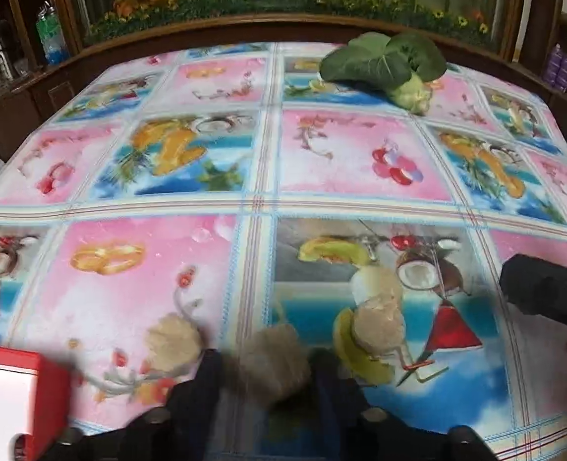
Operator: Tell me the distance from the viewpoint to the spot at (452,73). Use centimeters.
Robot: About 36.2 centimeters
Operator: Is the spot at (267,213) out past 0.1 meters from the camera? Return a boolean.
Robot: True
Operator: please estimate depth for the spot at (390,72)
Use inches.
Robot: About 10.7 inches
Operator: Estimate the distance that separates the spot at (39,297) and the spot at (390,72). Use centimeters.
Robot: About 35.3 centimeters
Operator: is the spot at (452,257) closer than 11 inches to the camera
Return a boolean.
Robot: True
